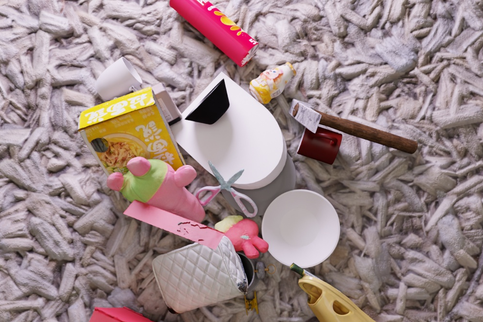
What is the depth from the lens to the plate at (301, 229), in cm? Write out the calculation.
Edge pixels: (261, 228), (340, 228)
Physical size across the line of sight ≈ 17.9 cm
Size in the image = 340 − 261 = 79 px
Focal length ≈ 440 px
Distance = focal length × physical size / size in the image = 440 × 17.9 / 79 = 99.7 cm
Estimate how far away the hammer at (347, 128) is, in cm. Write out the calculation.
Edge pixels: (290, 110), (414, 153)
Physical size across the line of sight ≈ 28.1 cm
Size in the image = √((414 − 290)² + (153 − 110)²) = 131 px
Distance = focal length × physical size / size in the image = 440 × 28.1 / 131 = 94.4 cm
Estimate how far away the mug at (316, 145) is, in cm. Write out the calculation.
Edge pixels: (301, 138), (339, 150)
Physical size across the line of sight ≈ 8.6 cm
Size in the image = √((339 − 301)² + (150 − 138)²) = 40 px
Distance = focal length × physical size / size in the image = 440 × 8.6 / 40 = 94.6 cm
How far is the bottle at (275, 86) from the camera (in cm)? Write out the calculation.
Edge pixels: (253, 96), (293, 67)
Physical size across the line of sight ≈ 11.3 cm
Size in the image = √((293 − 253)² + (96 − 67)²) = 49 px
Distance = focal length × physical size / size in the image = 440 × 11.3 / 49 = 101.5 cm
